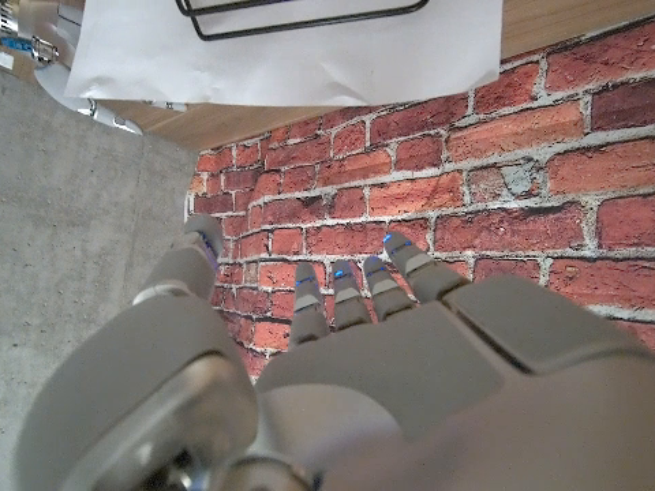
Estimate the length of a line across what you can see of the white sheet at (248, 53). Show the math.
Actual size ≈ 24.9 cm
Edge pixels: (77, 53), (498, 53)
Apparent size = 498 − 77 = 421 px
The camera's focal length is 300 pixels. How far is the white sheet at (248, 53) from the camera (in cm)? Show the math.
Depth = focal length × actual size ÷ apparent size = 300 × 24.9 ÷ 421 = 17.7 cm
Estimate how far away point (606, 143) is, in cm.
40.1
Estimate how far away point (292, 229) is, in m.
0.722
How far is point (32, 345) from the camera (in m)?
0.728
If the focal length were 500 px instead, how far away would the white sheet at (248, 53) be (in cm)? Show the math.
Depth = focal length × actual size ÷ apparent size = 500 × 24.9 ÷ 421 = 29.6 cm
